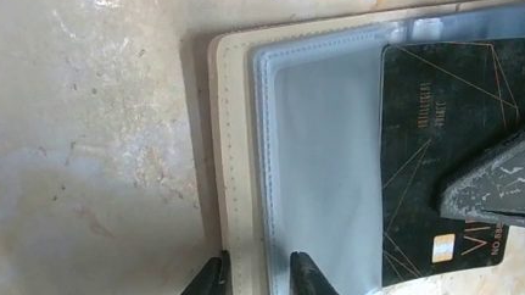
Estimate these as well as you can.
[request] Along the gripper's forward direction, how far do the fingertips have left to the dark credit card at 457,84?
1. 11.9 cm 2. 5.9 cm
[reply] 2
[request] Along the gripper's forward direction, how far do the fingertips have left to the beige cover at 230,76?
1. 4.3 cm 2. 2.7 cm
[reply] 2
[request] Compared with the jaws, is the dark credit card at 457,84 on the left or the right?
1. left 2. right
[reply] 2
